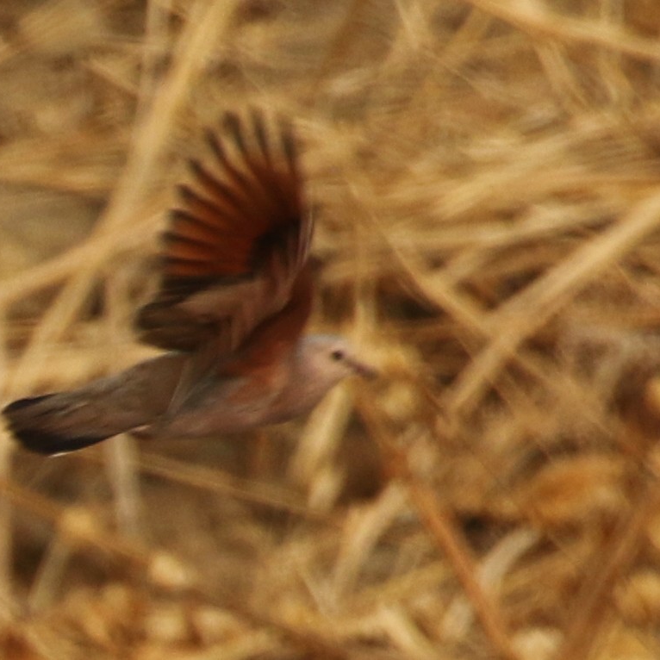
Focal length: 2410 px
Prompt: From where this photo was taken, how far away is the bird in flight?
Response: Depth: 1003 millimetres.

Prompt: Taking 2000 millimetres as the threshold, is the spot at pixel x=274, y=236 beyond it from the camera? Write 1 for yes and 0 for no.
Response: 0

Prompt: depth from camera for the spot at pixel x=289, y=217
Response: 987 millimetres from the camera.

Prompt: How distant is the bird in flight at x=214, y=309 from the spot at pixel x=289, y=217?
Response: Looks like 51 millimetres.

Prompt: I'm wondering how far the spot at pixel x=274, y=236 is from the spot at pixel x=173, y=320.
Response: Around 56 millimetres, point to point.

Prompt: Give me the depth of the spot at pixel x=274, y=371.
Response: Depth: 1068 millimetres.

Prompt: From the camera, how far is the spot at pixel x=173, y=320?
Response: The spot at pixel x=173, y=320 sits about 1009 millimetres away.

